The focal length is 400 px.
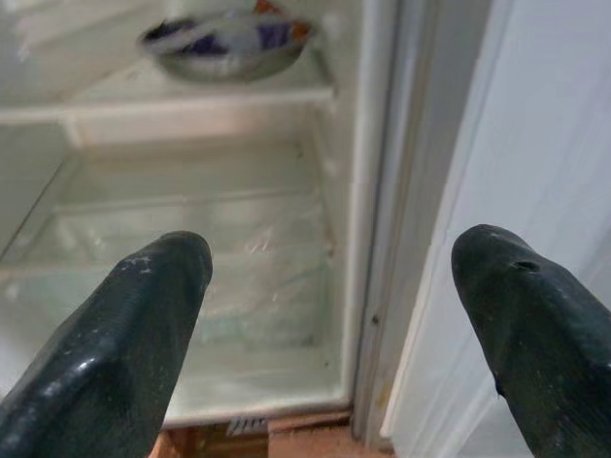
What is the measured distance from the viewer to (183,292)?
0.266 feet

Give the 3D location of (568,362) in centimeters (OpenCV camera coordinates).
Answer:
(4.1, 2.1, 6.1)

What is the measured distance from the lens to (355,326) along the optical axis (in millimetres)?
445

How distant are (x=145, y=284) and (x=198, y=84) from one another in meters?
0.309

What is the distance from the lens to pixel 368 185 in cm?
31.5

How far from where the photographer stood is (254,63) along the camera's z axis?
1.111 ft

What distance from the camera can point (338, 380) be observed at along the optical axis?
0.568 metres

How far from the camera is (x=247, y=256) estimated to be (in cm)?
47.4

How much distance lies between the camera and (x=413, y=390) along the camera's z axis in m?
0.385

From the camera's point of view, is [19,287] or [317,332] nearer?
[19,287]

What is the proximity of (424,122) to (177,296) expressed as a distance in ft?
0.584

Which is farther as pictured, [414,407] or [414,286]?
[414,407]

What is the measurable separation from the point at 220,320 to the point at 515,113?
1.566 feet

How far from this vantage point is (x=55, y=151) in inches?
22.81

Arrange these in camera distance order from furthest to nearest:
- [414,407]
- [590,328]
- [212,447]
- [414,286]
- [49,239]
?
[212,447] > [49,239] > [414,407] > [414,286] > [590,328]

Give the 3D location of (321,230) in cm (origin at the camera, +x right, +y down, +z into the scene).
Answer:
(1.8, 0.2, 47.5)

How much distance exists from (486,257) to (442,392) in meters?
0.284

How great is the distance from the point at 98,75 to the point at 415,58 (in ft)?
1.023

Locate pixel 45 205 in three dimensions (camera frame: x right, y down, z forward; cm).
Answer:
(-35.3, -3.2, 53.9)

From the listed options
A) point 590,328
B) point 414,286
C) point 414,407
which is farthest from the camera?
point 414,407

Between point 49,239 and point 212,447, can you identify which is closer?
point 49,239

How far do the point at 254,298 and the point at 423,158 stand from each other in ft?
1.180

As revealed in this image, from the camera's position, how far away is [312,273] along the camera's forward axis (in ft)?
1.658
